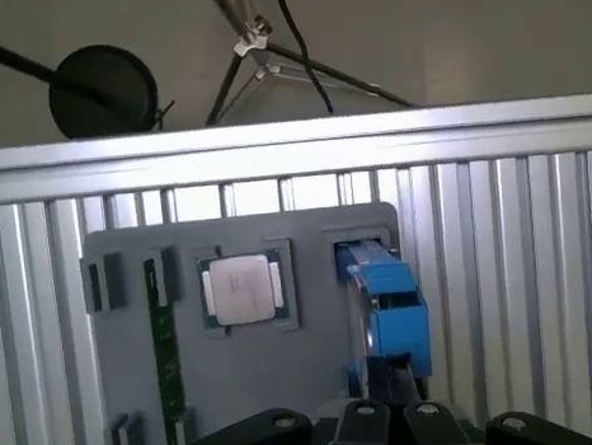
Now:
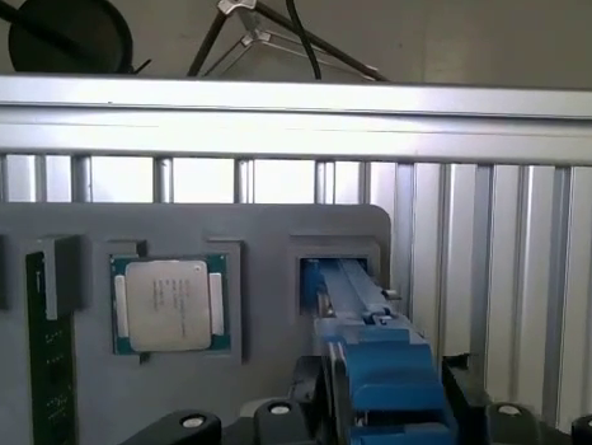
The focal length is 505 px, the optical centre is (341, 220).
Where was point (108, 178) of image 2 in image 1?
[187, 203]
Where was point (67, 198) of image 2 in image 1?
[160, 221]
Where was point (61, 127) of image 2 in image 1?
[150, 170]
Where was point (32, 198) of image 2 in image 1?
[135, 224]
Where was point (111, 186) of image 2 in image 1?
[190, 208]
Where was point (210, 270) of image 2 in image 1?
[269, 261]
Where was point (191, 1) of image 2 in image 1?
[205, 44]
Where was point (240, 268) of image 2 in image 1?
[290, 257]
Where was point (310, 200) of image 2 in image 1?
[336, 203]
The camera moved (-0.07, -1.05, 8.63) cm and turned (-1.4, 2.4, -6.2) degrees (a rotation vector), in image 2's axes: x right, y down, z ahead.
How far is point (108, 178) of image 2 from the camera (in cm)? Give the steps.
Same point in image 1: (187, 203)
Lens distortion: small
With the camera's turn undone = (187, 203) rotated by (1.4, -2.4, 6.2) degrees = (167, 172)
Parallax in x = 167 - 108 = 59 px
Pixels from centre = 167 - 341 = -174 px
Depth = (focal length * move right - pixels from centre * move ahead) / parallax = (505 * (-0.07) - (-174) * 8.63) / 59 = (-35.35 - (-1501.62)) / 59 = 1466.27 / 59 = 24.9 cm
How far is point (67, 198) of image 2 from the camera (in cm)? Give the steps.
Same point in image 1: (160, 221)
Lens distortion: small
With the camera's turn undone = (160, 221) rotated by (1.4, -2.4, 6.2) degrees = (137, 188)
Parallax in x = 137 - 67 = 70 px
Pixels from centre = 137 - 341 = -204 px
Depth = (focal length * move right - pixels from centre * move ahead) / parallax = (505 * (-0.07) - (-204) * 8.63) / 70 = (-35.35 - (-1760.52)) / 70 = 1725.17 / 70 = 24.6 cm
